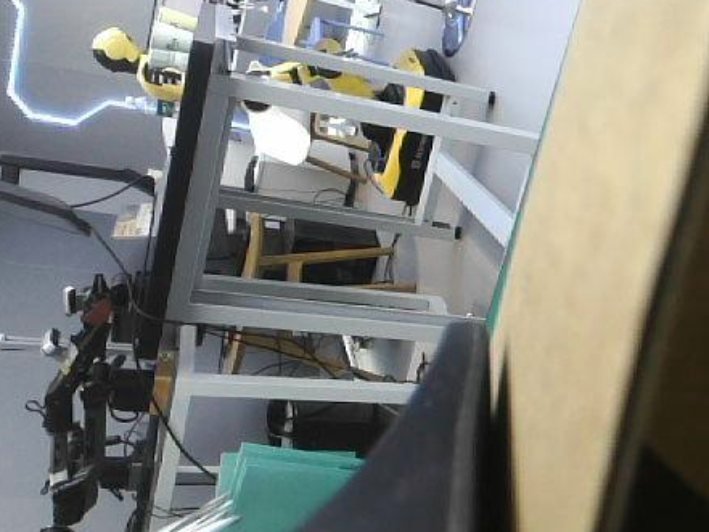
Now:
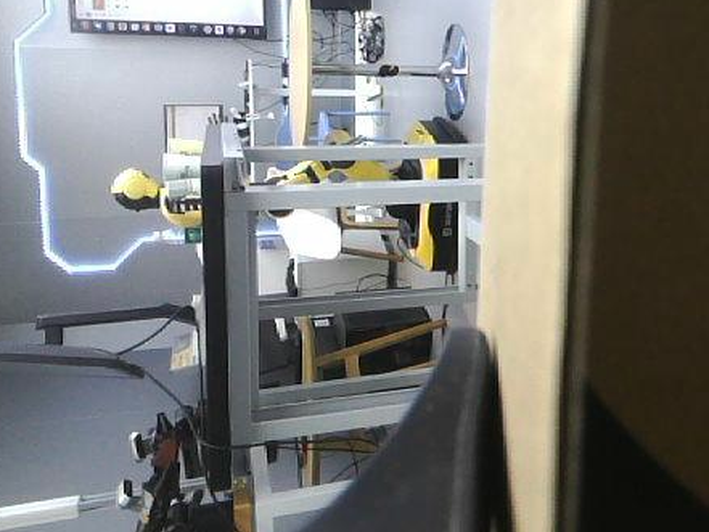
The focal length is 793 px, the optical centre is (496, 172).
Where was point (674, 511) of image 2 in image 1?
on the gripper
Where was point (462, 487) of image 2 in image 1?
on the gripper
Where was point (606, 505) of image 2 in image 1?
on the gripper
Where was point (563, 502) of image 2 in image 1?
on the gripper
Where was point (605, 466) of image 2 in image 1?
on the gripper
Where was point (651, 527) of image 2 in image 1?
on the gripper
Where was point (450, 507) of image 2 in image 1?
on the gripper
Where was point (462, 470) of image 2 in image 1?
on the gripper
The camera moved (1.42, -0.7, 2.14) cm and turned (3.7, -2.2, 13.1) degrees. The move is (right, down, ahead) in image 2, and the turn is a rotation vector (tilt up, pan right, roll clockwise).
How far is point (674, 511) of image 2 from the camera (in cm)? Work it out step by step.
Match in image 1: it moves with the camera, so can't triangulate
Estimated depth ≈ 7.0 cm
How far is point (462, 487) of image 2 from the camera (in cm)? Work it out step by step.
Match in image 1: it moves with the camera, so can't triangulate
Estimated depth ≈ 7.5 cm
